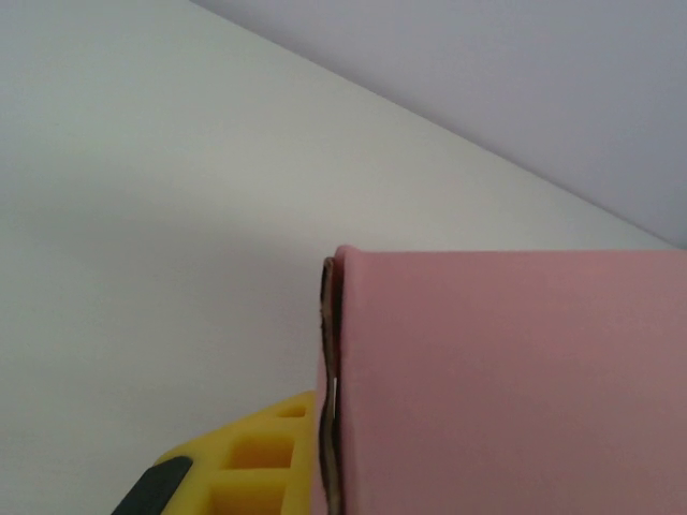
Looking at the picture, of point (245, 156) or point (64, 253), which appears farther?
point (245, 156)

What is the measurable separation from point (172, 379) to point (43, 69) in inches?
9.97

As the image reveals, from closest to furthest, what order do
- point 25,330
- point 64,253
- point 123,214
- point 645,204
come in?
point 25,330 → point 64,253 → point 123,214 → point 645,204

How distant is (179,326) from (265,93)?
0.869 ft

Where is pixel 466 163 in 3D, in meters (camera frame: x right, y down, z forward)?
(0.159, -0.118, 0.527)

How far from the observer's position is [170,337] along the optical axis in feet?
0.785

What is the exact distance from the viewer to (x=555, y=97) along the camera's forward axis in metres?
0.565

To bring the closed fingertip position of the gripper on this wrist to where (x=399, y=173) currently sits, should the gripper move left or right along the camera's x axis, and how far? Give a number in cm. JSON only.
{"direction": "right", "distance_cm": 6.1}

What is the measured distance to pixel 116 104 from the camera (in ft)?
1.047

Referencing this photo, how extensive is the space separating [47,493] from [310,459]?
0.181m

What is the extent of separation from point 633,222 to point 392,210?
0.517 meters

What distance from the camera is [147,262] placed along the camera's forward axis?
0.850 ft

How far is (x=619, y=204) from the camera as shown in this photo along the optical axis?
679 millimetres

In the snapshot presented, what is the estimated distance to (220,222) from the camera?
301 millimetres

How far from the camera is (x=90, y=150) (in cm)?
28.6

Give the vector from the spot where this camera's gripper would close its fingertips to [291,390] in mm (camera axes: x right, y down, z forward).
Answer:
(-31, 46, 162)

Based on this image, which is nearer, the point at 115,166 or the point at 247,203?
the point at 115,166

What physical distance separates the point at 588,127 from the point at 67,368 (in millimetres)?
672

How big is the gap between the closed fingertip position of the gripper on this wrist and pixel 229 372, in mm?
168

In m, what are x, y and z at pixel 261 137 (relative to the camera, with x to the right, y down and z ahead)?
(-0.070, -0.107, 0.374)

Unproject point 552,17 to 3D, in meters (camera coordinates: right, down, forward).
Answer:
(0.249, -0.281, 0.488)

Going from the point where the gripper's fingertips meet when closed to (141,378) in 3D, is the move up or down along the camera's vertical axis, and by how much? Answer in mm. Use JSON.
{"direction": "down", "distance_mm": 29}

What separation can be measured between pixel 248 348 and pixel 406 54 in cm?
44.1

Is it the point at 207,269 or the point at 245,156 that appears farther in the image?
the point at 245,156

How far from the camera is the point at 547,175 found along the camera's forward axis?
629 mm

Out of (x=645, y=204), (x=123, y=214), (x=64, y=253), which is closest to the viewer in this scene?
(x=64, y=253)

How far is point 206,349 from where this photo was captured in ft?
0.805
